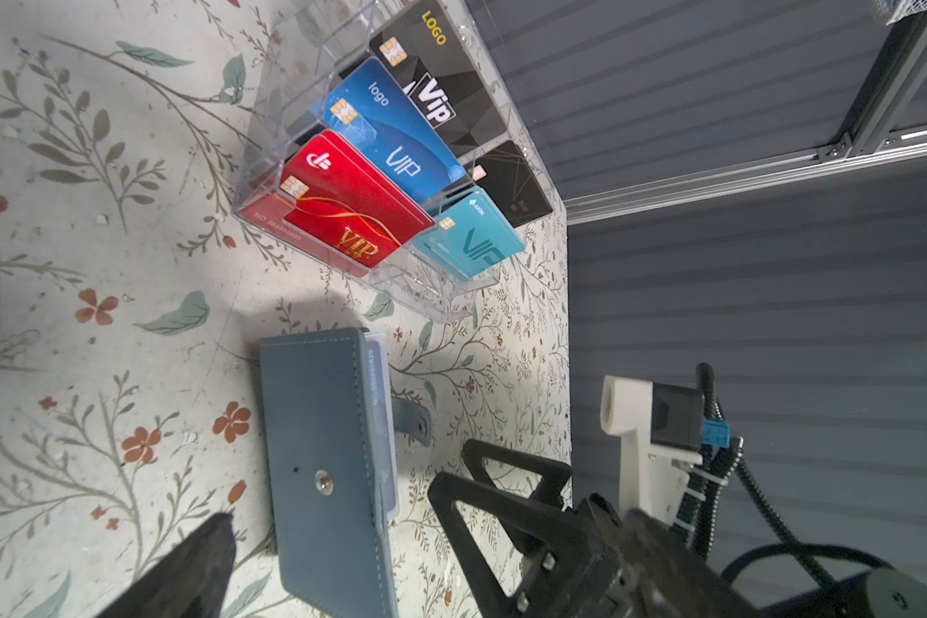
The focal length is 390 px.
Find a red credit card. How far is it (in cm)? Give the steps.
Position in the image: (353, 210)
Endpoints: (319, 239), (380, 171)
Size in the image = sqrt((380 - 319)**2 + (239 - 171)**2) = 91 px
True size ~ 4.8 cm
Depth = focal length * true size / size in the image = 390 * 4.8 / 91 = 20.6 cm
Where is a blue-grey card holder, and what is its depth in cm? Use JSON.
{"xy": [326, 496], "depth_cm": 15.9}
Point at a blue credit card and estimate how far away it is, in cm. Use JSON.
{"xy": [372, 114], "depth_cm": 18.3}
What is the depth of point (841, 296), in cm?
59.8
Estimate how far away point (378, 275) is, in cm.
27.0
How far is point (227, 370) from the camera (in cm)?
17.6
